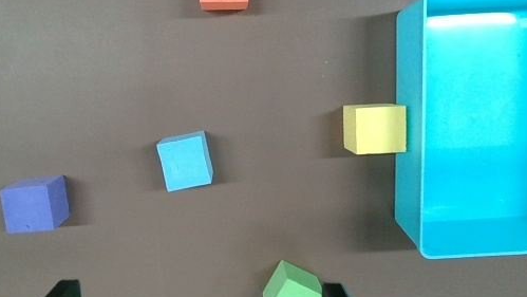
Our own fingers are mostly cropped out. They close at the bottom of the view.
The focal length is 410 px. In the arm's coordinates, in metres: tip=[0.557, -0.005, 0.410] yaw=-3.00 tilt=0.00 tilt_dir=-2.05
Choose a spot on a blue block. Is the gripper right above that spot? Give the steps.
Blue block: at (183, 154)
Where the gripper would land: (221, 151)
Error right in the image ≈ -0.047 m
Error up in the image ≈ 0.005 m
Image right, in the arm's axes = (cos(yaw), sin(yaw)) = (cos(-3.00), sin(-3.00)) = (-0.990, -0.141)
Image up, in the arm's axes = (-sin(yaw), cos(yaw)) = (0.141, -0.990)
Move = error right × image right + error up × image up = -0.047 × (-0.990, -0.141) + 0.005 × (0.141, -0.990) = (0.047, 0.002) m
Goal = tip + move = (0.557, -0.005) + (0.047, 0.002) = (0.604, -0.003) m
Distance to move = √(0.047² + 0.002²) = 0.047 m
Lined up (within 0.02 m)? 0.047 ≥ 0.02, so no
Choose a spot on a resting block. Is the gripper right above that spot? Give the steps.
Resting block: at (294, 292)
Where the gripper would land: (221, 151)
Error right in the image ≈ 0.095 m
Error up in the image ≈ -0.184 m
Image right, in the arm's axes = (cos(yaw), sin(yaw)) = (cos(-3.00), sin(-3.00)) = (-0.990, -0.141)
Image up, in the arm's axes = (-sin(yaw), cos(yaw)) = (0.141, -0.990)
Move = error right × image right + error up × image up = 0.095 × (-0.990, -0.141) + (-0.184) × (0.141, -0.990) = (-0.120, 0.169) m
Goal = tip + move = (0.557, -0.005) + (-0.120, 0.169) = (0.437, 0.164) m
Distance to move = √((-0.120)² + 0.169²) = 0.207 m
Lined up (within 0.02 m)? 0.207 ≥ 0.02, so no
